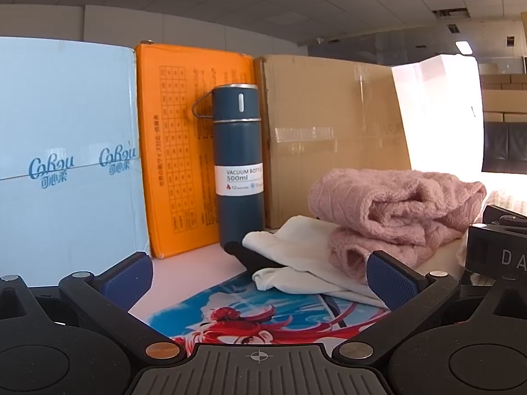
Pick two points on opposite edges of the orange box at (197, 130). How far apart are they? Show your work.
True size ≈ 28.7 cm
Endpoints: (194, 48), (202, 246)
Apparent size = √((202 - 194)² + (246 - 48)²) = 198 px
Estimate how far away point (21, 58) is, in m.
0.251
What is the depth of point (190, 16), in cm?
429.8
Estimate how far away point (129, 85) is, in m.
0.377
